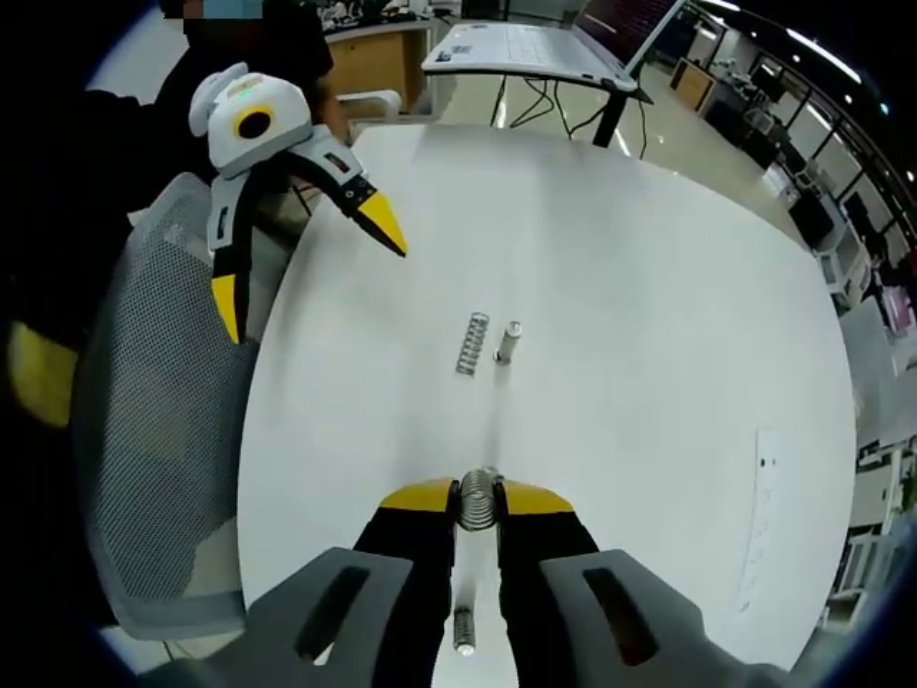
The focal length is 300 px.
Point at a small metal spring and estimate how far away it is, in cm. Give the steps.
Position in the image: (476, 330)
Edge pixels: (464, 373), (481, 313)
Size in pixels = √((481 - 464)² + (373 - 313)²) = 62 px
Actual size ≈ 5.3 cm
Distance from the camera = focal length × actual size / size in pixels = 300 × 5.3 / 62 = 25.6 cm
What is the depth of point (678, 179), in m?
0.378
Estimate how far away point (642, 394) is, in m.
0.248
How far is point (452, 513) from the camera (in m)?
0.089
